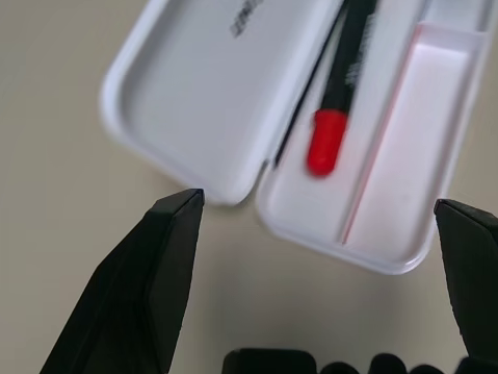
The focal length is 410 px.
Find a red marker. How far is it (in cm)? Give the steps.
Location: (332, 116)
Opposite edges: (329, 74), (358, 81)
Span in pixels = sqrt((358 - 329)^2 + (81 - 74)^2) = 30 px
Real span ≈ 1.6 cm
Distance = focal length * real span / span in pixels = 410 * 1.6 / 30 = 21.9 cm
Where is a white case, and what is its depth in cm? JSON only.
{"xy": [201, 95], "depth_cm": 17.9}
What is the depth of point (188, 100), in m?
0.173
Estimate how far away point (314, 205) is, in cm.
20.8
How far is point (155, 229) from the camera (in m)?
0.095
